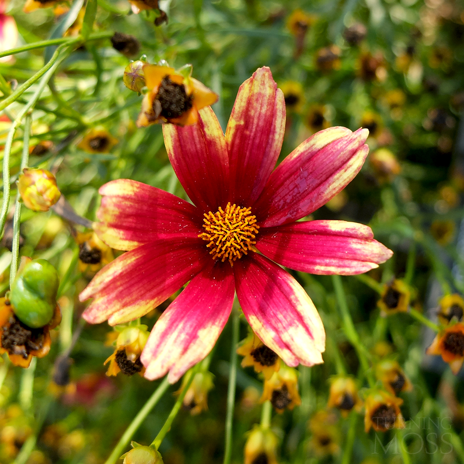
object width the flower petal at (254, 136) (millimeters)	9
the flower petal at (254, 136) longest dimension (millimeters)	21
spatial distance the flower petal at (254, 136) to the pollen floret at (230, 232) (millimeters)	16
